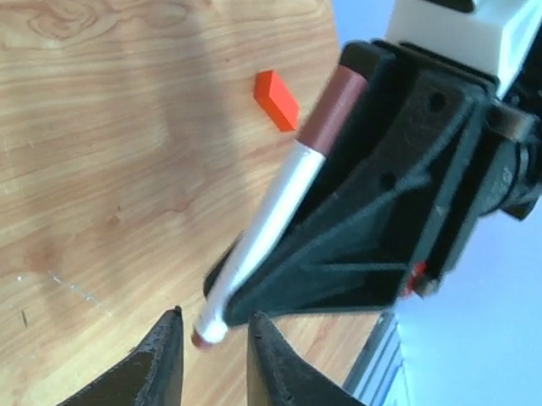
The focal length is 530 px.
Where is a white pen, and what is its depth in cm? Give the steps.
Pixel: (327, 118)
Endpoints: (198, 347), (354, 70)
Size in the image = sqrt((354 - 198)^2 + (347 - 70)^2) = 318 px
Actual size ≈ 12.7 cm
Depth = focal length * actual size / size in the image = 530 * 12.7 / 318 = 21.2 cm
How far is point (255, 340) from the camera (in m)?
0.118
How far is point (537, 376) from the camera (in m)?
0.666
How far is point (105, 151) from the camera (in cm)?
26.9
